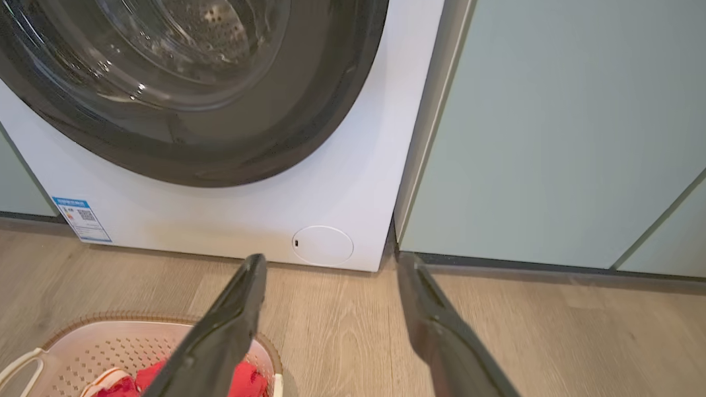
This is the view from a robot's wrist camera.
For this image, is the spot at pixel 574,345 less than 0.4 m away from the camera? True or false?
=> False
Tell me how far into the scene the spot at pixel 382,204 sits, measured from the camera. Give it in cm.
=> ~52.1 cm
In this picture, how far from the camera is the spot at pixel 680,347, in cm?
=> ~61.8 cm
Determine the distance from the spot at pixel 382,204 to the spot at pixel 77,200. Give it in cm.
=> ~53.3 cm
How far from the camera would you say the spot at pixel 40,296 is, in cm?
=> ~53.7 cm
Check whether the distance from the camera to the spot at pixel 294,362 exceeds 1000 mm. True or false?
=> False
